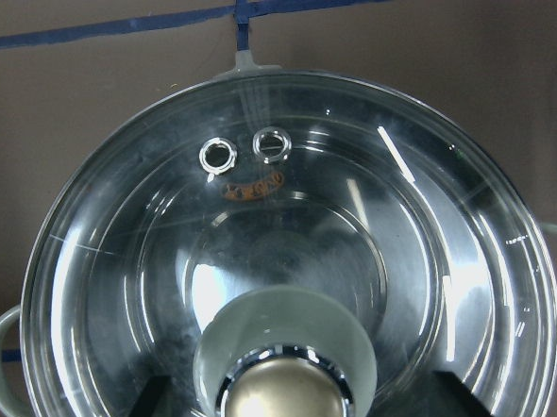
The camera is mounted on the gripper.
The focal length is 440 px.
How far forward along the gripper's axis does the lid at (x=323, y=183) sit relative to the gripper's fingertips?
Around 11.6 cm
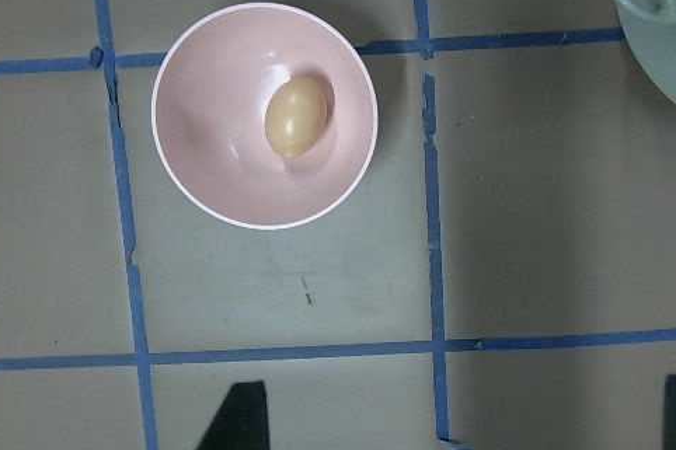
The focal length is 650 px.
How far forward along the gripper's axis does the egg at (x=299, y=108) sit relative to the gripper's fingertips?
Around 30.4 cm
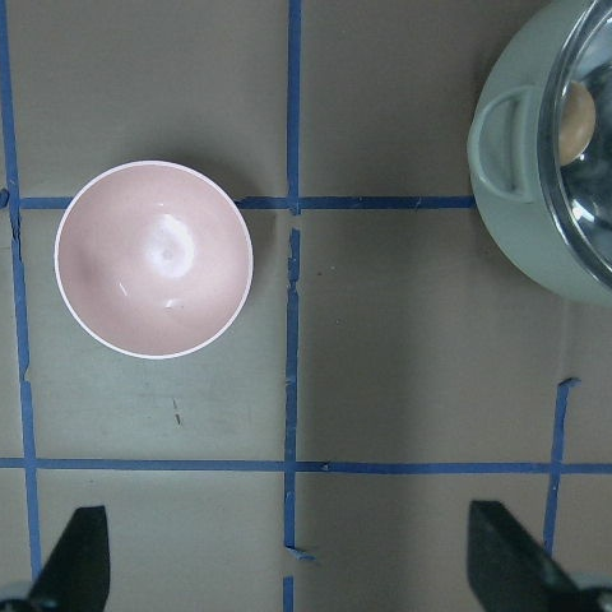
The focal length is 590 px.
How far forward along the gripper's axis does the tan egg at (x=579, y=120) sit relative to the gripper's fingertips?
Around 27.0 cm
